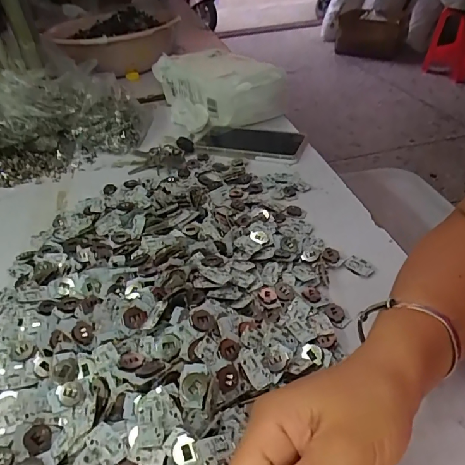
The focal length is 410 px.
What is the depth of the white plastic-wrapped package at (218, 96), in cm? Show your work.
Edge pixels: (164, 95), (286, 81)
True size ≈ 21.3 cm
Apparent size = √((286 − 164)² + (95 − 81)²) = 123 px
Depth = focal length × true size / apparent size = 410 × 21.3 / 123 = 71.0 cm
